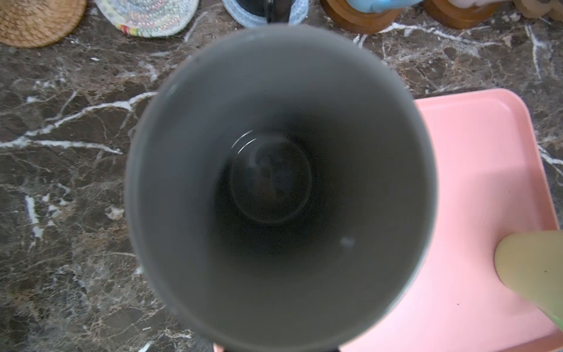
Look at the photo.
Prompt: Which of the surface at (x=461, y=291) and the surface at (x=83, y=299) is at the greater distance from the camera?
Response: The surface at (x=461, y=291)

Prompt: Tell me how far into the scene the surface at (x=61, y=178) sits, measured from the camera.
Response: 19.2 centimeters

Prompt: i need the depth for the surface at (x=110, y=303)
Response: 18.5 centimeters

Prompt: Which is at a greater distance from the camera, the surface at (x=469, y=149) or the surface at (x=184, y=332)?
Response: The surface at (x=469, y=149)

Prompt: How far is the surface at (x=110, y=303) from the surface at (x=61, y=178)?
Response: 12.2 centimeters

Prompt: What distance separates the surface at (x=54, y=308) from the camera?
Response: 18.1 centimeters

